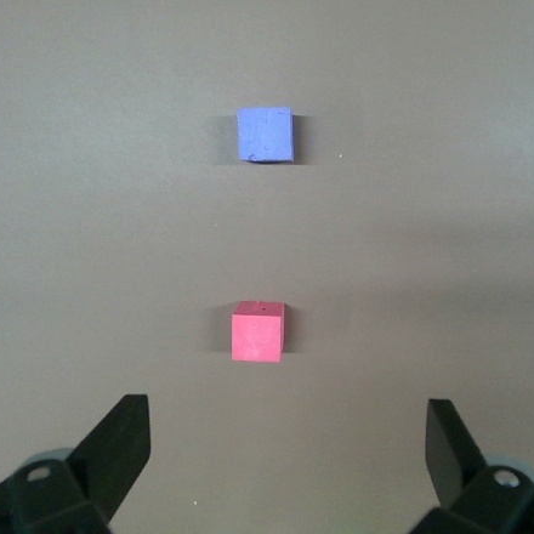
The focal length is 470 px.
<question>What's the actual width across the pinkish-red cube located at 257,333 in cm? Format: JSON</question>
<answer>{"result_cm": 6.4}</answer>
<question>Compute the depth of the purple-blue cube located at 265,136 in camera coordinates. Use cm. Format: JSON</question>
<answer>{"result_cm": 53.9}</answer>
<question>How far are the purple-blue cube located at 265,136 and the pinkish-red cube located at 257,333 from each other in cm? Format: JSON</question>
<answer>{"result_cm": 23.5}</answer>
